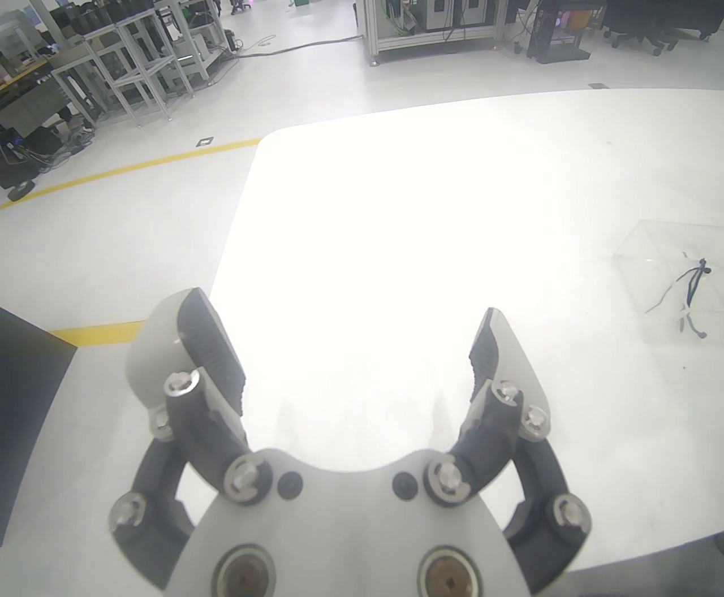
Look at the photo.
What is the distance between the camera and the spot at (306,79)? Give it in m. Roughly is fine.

2.55 metres

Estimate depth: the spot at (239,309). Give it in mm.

270 millimetres

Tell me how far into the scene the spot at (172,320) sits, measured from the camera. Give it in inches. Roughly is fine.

3 inches

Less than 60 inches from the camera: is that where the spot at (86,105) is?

no

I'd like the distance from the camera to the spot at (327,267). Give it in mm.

285 millimetres

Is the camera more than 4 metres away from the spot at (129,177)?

no

